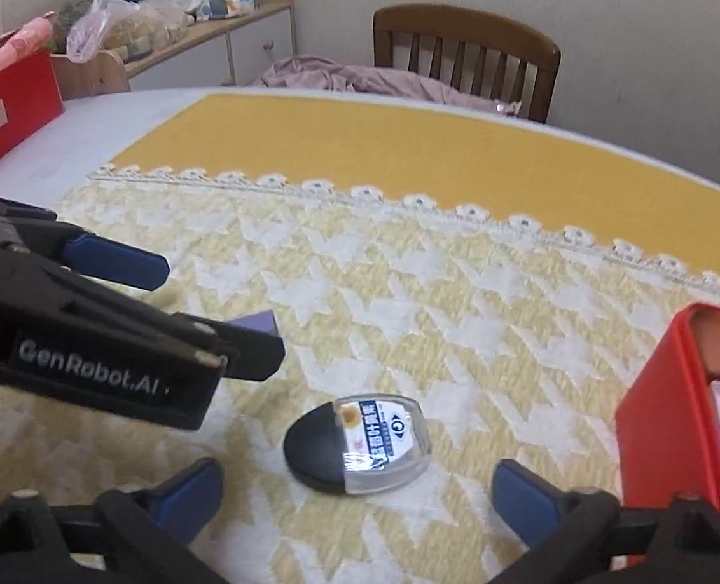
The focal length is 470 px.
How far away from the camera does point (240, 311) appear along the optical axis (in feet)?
0.773

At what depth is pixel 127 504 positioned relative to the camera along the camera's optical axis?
0.075 meters

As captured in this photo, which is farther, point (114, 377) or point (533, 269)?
point (533, 269)

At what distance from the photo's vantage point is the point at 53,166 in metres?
0.405

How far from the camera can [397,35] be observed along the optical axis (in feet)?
3.231

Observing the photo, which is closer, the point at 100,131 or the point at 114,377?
the point at 114,377

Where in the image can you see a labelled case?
(354,451)

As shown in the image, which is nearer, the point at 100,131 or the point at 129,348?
the point at 129,348

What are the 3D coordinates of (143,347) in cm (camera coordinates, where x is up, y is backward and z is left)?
(-1.2, -10.3, 5.1)

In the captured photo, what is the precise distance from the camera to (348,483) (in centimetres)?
15.5

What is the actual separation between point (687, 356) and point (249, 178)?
0.298 meters

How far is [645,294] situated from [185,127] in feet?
1.370

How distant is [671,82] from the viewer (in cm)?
83.5

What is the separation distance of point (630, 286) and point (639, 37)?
3.015 feet

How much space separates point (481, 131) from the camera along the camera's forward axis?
15.62 inches

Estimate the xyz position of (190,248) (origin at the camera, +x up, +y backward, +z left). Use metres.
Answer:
(0.028, -0.275, 0.102)

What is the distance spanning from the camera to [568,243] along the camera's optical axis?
0.904ft

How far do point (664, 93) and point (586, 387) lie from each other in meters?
1.030
